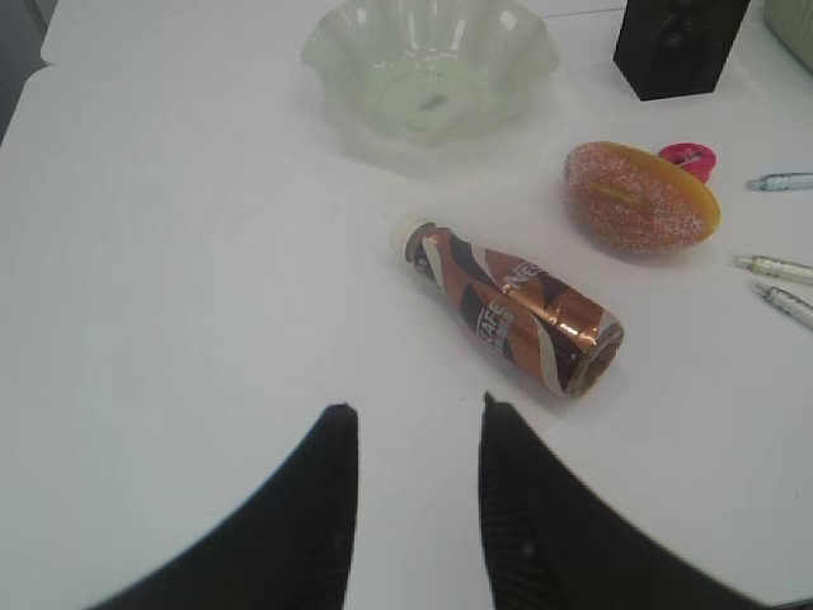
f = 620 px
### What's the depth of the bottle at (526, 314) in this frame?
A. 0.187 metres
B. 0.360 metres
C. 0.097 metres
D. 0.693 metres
B.

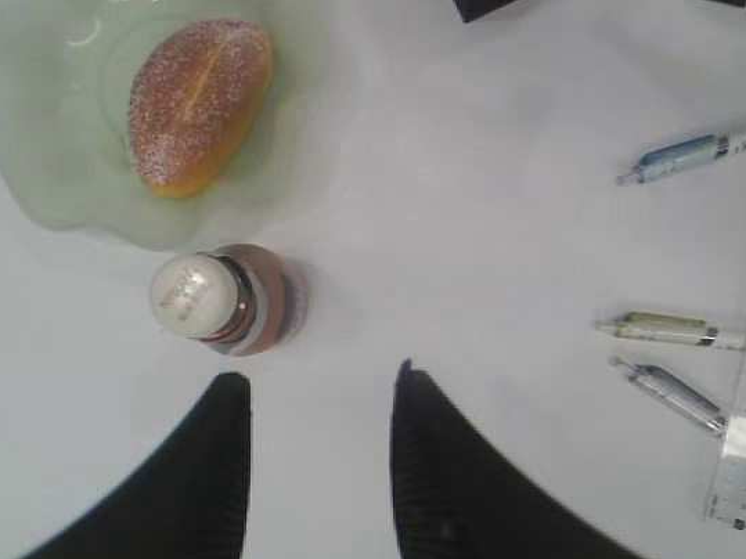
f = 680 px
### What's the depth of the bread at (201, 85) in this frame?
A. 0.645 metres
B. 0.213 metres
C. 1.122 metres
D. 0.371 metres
D.

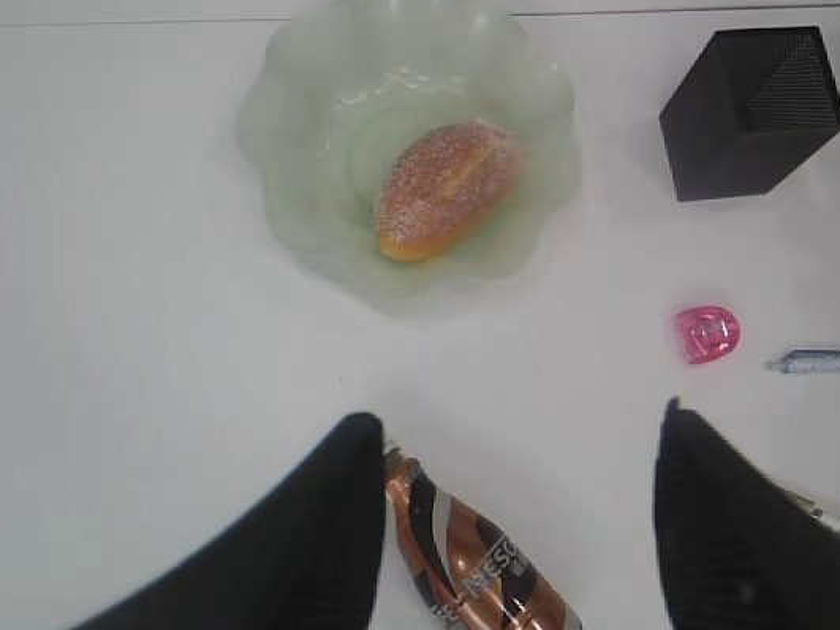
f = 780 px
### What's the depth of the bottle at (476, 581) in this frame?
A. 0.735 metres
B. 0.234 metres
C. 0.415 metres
C.

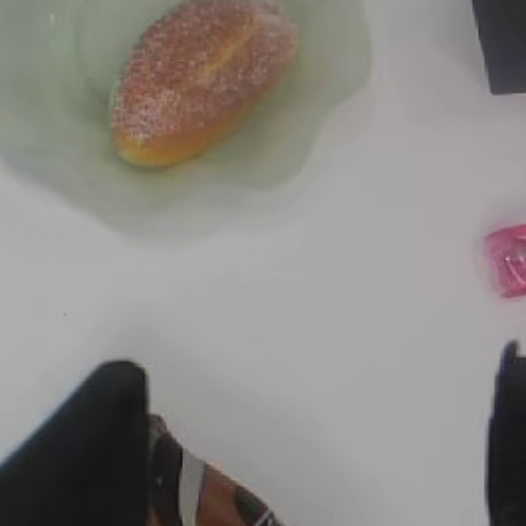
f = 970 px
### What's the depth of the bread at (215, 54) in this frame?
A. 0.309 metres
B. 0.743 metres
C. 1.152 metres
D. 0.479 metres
D.

